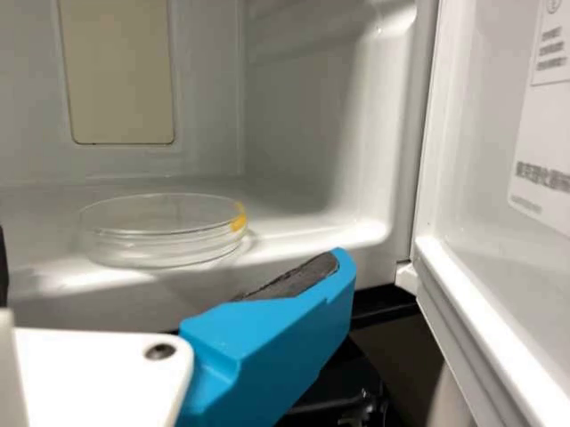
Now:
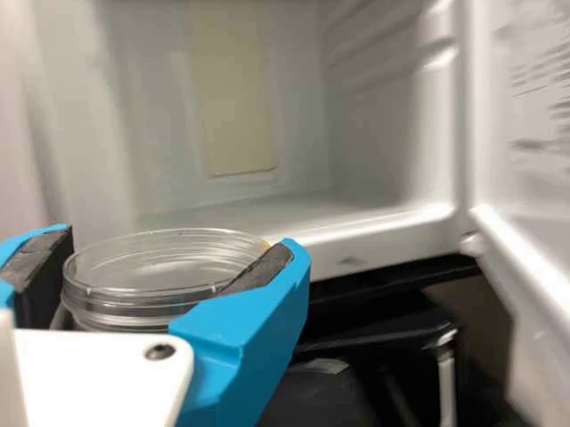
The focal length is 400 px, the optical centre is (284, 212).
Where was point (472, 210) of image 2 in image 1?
[417, 237]
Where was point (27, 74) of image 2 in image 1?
out of view
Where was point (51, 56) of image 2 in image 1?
out of view
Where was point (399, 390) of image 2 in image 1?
out of view
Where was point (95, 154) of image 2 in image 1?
out of view
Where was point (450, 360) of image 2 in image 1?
out of view
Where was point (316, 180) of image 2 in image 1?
[225, 164]
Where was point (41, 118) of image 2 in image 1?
out of view
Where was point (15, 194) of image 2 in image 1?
out of view
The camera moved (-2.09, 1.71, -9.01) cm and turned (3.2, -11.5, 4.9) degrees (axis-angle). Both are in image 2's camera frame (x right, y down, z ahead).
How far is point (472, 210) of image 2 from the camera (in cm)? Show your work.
Match in image 1: (417, 237)
Lens distortion: small
With the camera's turn undone = (417, 237) rotated by (-3.2, 11.5, -4.9) degrees = (518, 247)
Shift in x = 518 - 472 = 46 px
Pixels from centre = 518 - 284 = 234 px
Depth = (focal length * move right - pixels from centre * move ahead) / shift = (400 * (-2.09) - 234 * (-9.01)) / 46 = (-836 - (-2108.34)) / 46 = 1272.34 / 46 = 27.7 cm
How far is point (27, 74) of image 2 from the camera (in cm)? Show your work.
Match in image 1: out of view, so can't triangulate
Depth by eye ~ 24.7 cm
